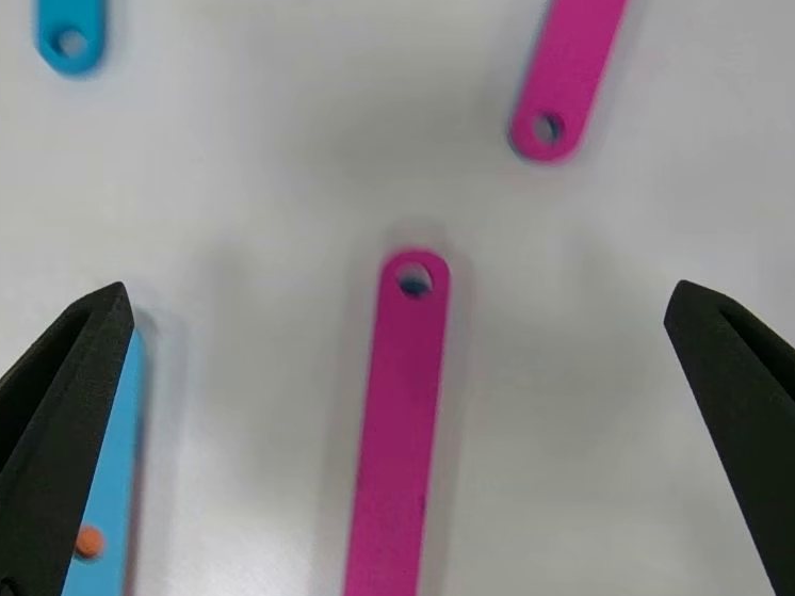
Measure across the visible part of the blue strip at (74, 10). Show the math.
True size ≈ 1.8 cm
Opposite edges: (36, 10), (104, 10)
Size in pixels = 104 - 36 = 68 px
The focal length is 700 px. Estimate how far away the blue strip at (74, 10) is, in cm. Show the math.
Distance = focal length × true size / size in pixels = 700 × 1.8 / 68 = 18.5 cm
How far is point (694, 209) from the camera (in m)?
0.202
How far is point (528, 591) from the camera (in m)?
0.192
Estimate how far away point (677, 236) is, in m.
0.201
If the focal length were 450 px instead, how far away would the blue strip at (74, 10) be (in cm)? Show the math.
Distance = focal length × true size / size in pixels = 450 × 1.8 / 68 = 11.9 cm
